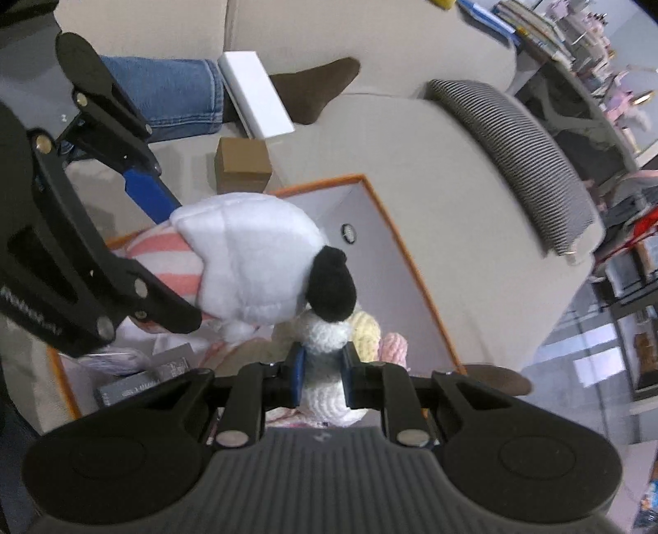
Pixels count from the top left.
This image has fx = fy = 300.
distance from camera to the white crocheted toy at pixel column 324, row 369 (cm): 12.6
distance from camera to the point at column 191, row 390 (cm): 7.4
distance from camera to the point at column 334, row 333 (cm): 13.2
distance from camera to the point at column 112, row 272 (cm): 8.8
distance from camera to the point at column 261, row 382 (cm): 8.4
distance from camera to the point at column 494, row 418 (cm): 5.7
